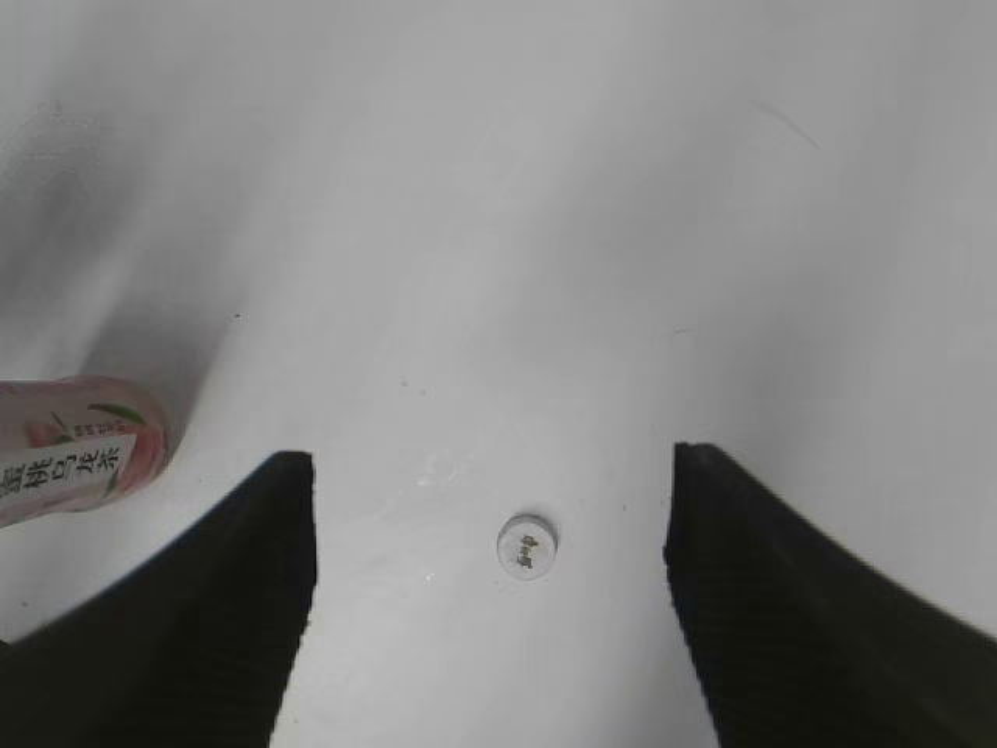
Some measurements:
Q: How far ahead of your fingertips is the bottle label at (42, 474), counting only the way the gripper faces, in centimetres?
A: I'd say 15.4 cm.
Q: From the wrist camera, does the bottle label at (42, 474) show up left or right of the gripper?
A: Left, as far as I can tell.
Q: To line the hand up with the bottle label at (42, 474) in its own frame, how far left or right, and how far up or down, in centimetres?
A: The gripper should go 17.1 cm to the left and 9.4 cm down.
